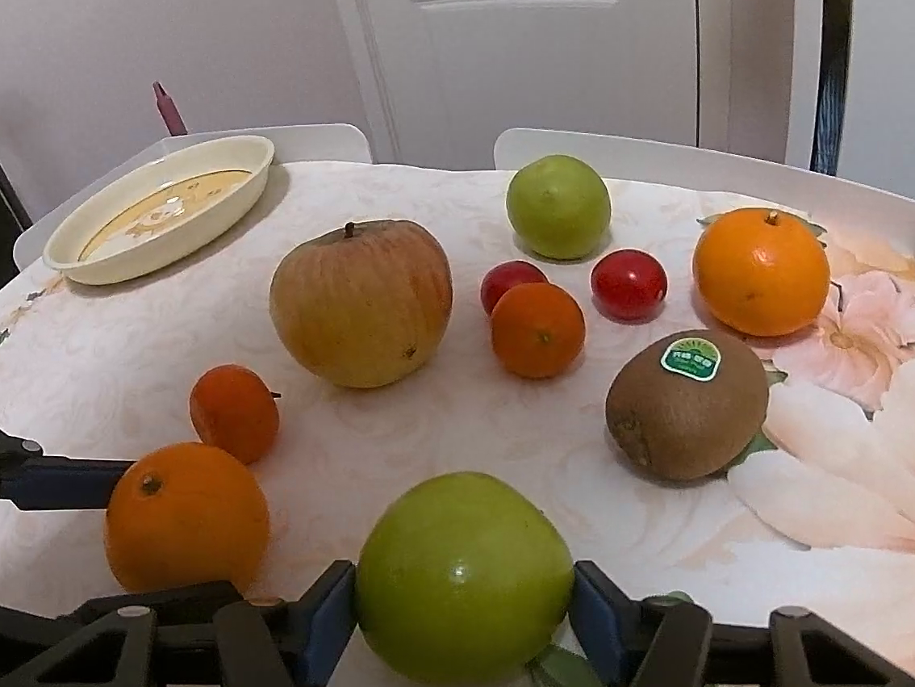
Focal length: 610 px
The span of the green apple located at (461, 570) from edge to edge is five centimetres.
